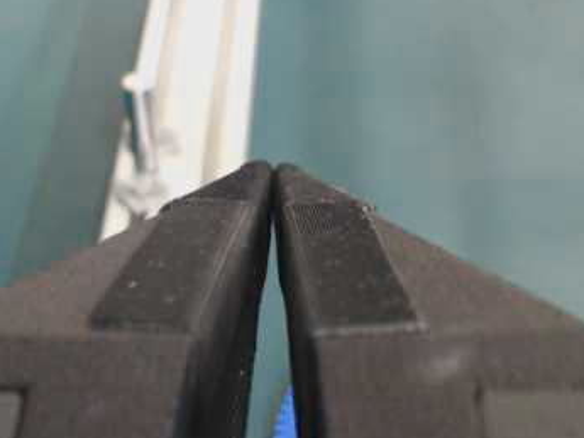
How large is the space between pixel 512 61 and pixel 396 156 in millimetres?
99

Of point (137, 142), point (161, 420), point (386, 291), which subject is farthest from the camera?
point (137, 142)

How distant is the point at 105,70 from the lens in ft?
1.777

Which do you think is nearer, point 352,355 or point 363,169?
point 352,355

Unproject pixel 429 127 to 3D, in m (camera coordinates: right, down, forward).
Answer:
(0.066, -0.044, 0.515)

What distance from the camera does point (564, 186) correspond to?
49.8 centimetres

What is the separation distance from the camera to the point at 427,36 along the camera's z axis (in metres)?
0.566

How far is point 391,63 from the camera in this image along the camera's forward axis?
0.549m

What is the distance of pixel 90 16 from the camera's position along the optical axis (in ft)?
1.883

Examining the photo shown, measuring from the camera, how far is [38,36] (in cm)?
55.9

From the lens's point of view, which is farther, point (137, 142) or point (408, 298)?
point (137, 142)

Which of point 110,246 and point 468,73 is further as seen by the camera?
point 468,73

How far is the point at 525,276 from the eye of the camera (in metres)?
0.461

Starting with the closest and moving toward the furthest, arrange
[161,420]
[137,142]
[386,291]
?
[161,420]
[386,291]
[137,142]

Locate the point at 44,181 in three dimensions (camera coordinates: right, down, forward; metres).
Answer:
(-0.110, -0.017, 0.481)

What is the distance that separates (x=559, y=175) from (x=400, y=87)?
91 millimetres

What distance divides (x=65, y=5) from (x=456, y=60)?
0.213 m

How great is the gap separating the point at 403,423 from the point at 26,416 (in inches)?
1.20

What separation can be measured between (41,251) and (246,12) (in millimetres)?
182

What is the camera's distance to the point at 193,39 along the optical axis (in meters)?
0.541

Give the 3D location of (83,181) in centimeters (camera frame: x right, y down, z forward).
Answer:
(-9.3, -1.7, 48.2)

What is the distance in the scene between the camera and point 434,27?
1.877 feet

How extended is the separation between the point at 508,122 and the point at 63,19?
0.241 m
